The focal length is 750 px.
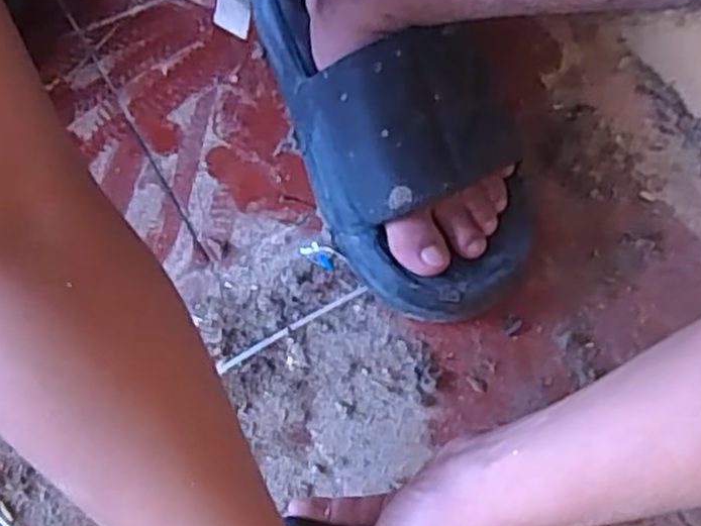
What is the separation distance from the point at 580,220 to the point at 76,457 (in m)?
0.407

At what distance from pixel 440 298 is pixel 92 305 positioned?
263mm

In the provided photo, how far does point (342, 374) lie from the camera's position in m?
0.473

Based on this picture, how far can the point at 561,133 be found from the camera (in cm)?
58.3

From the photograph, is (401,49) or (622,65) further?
(622,65)

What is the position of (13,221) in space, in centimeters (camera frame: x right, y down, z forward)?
(-11.2, -1.5, 23.7)

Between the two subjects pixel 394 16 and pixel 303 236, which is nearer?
pixel 394 16

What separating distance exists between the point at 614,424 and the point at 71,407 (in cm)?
18.8

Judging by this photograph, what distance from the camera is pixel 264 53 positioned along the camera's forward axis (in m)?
0.554

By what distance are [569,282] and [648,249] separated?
0.194ft

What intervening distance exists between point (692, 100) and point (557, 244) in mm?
148

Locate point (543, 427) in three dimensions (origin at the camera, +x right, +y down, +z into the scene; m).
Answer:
(0.072, 0.065, 0.301)

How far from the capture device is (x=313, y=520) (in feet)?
1.257

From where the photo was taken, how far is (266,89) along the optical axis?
54.8cm

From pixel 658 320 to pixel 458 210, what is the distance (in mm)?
156

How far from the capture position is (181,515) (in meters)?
0.268

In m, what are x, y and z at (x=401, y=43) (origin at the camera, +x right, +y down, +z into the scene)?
(0.024, -0.120, 0.459)

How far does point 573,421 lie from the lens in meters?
0.289

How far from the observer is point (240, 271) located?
0.489 metres

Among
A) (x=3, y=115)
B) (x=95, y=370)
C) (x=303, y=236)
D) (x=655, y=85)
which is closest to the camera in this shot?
(x=3, y=115)

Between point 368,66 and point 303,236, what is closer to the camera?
point 368,66

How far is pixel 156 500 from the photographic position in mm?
262

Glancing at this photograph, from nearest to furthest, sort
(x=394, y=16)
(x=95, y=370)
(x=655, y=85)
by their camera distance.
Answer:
(x=95, y=370) → (x=394, y=16) → (x=655, y=85)
